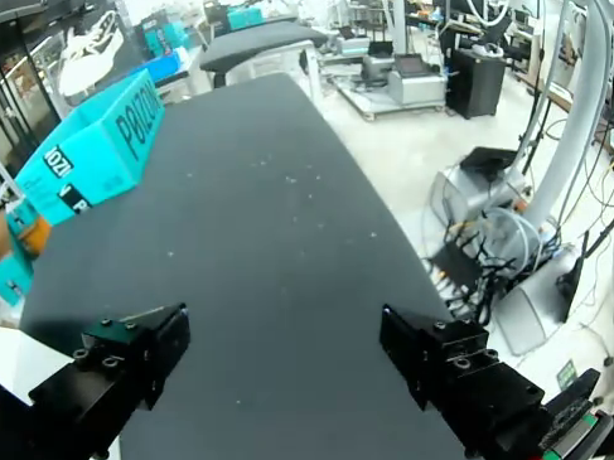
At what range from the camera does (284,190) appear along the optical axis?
37.2 cm

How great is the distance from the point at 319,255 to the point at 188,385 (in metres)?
0.201

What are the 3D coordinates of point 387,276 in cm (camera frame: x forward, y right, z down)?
(27.2, 8.6, 5.0)

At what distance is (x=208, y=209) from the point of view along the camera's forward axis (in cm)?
37.0

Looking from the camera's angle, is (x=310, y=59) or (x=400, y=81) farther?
(x=400, y=81)

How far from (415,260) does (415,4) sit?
274.2cm

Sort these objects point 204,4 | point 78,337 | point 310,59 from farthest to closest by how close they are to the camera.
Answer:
point 204,4 → point 310,59 → point 78,337

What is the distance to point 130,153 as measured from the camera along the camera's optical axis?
1.391 feet

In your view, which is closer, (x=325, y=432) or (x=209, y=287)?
(x=325, y=432)

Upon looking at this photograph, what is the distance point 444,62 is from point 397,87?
0.619 metres

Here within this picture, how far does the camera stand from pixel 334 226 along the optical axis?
0.322m

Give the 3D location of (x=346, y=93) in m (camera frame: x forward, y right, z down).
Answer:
(1.998, 0.344, -1.121)

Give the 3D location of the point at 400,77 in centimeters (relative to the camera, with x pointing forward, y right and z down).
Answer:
(162.7, 70.3, -108.9)

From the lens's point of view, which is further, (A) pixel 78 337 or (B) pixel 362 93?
(B) pixel 362 93

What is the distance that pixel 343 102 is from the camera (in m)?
2.067

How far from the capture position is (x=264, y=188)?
0.381 m

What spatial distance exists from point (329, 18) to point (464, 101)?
2.966m

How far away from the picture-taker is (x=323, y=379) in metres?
0.214

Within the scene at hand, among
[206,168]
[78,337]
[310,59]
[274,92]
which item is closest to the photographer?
[78,337]

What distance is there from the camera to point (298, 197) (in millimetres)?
362

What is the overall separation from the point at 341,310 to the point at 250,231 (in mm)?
154

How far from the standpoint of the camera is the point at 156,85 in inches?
44.96

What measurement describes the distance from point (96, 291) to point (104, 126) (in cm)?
27.7
